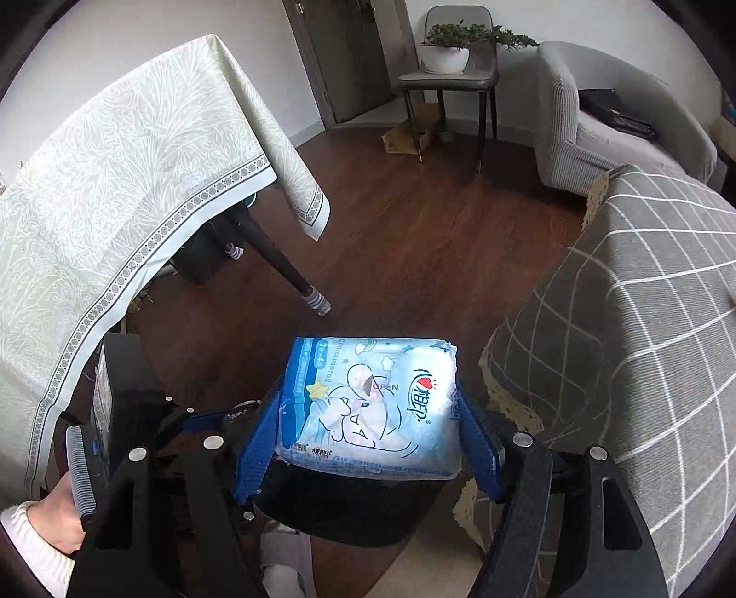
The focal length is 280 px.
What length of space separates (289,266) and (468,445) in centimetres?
61.2

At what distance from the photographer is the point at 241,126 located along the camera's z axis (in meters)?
0.31

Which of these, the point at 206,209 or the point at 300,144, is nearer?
the point at 206,209

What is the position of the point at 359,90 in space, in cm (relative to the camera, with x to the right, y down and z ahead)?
(-5.9, -183.1, 183.7)

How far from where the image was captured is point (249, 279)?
37.38 inches

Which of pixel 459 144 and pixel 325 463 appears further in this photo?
pixel 459 144

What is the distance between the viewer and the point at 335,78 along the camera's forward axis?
162.1 cm

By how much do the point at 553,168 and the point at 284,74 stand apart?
69.79 inches

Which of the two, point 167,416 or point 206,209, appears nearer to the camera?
point 167,416

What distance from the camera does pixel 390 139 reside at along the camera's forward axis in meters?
1.28

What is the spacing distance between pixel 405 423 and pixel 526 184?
3.960 ft

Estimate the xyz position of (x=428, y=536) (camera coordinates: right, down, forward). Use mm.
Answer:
(117, 435, 406)

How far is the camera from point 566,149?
611 millimetres

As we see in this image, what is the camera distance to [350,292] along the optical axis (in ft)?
2.64

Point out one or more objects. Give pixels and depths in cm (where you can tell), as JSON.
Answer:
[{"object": "plant chair", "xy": [477, 77]}, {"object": "pale cloth", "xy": [115, 184]}, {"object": "armchair", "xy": [612, 133]}, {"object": "light blue tissue pack", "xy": [373, 404], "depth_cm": 10.1}]

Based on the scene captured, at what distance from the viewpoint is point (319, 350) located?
0.12 m

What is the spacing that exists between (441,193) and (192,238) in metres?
0.96

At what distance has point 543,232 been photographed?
0.78 meters
